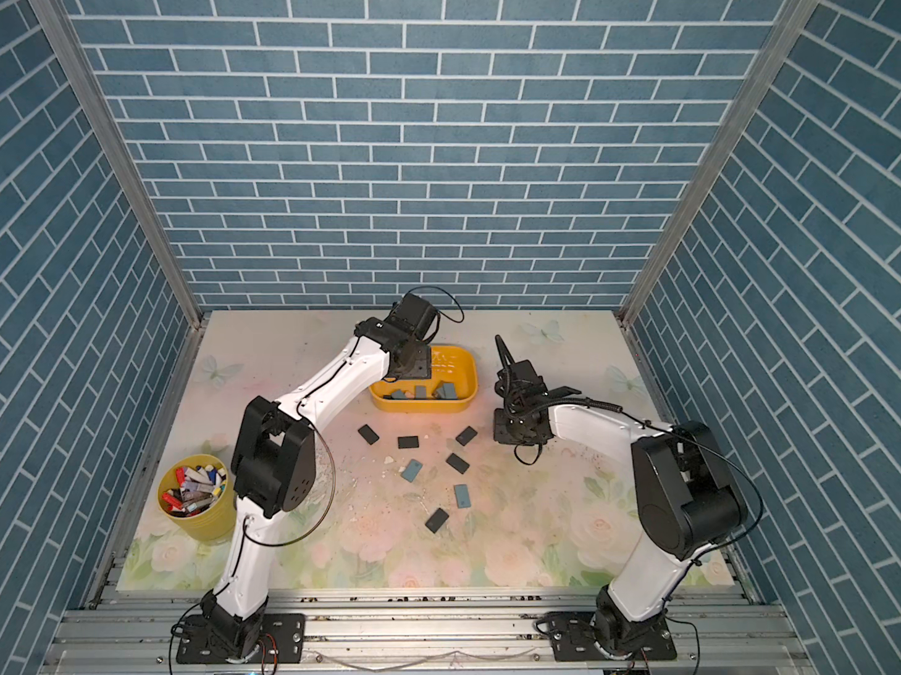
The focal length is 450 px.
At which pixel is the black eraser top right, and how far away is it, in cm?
(469, 434), 100.0 cm
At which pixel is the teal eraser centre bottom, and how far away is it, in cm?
(463, 500), 90.1 cm
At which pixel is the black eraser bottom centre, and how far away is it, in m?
(433, 523), 0.874 m
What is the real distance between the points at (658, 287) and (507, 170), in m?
0.522
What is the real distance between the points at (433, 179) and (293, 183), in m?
0.300
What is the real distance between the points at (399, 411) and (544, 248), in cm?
53.0
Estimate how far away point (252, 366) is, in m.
1.128
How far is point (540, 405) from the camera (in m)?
0.696
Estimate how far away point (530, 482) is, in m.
0.935
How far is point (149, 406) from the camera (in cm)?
104.8
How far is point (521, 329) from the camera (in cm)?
121.3
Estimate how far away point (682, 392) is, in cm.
105.1
